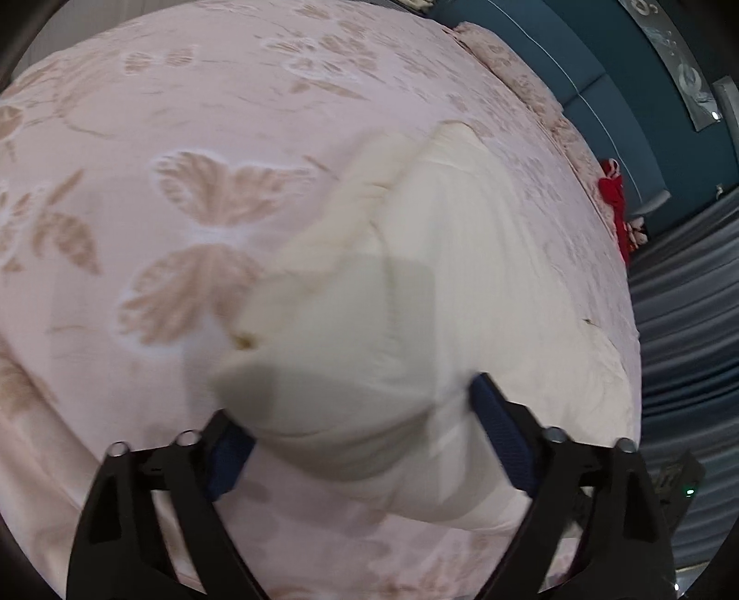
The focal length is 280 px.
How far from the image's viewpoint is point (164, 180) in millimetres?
109

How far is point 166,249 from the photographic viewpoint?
0.339 feet

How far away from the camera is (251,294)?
0.121 meters

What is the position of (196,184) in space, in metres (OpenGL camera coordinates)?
(-0.089, 0.060, -0.119)

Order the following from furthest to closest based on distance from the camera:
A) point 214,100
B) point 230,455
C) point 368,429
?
point 214,100 > point 368,429 > point 230,455

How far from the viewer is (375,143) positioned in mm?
208

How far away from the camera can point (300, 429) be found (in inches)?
3.53

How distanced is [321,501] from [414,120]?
34.4 cm

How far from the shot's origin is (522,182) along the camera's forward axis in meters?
0.404

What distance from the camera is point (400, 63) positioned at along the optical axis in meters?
0.328

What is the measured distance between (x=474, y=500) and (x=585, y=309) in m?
0.440

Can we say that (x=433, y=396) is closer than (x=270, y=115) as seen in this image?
Yes

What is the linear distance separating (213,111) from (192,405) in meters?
0.175

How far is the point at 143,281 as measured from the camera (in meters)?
0.094

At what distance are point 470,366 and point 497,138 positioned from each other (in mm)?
479

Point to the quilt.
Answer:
[393, 323]

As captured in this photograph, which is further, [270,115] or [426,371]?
[270,115]

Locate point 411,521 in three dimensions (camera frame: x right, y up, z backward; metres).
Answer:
(0.025, -0.130, -0.127)
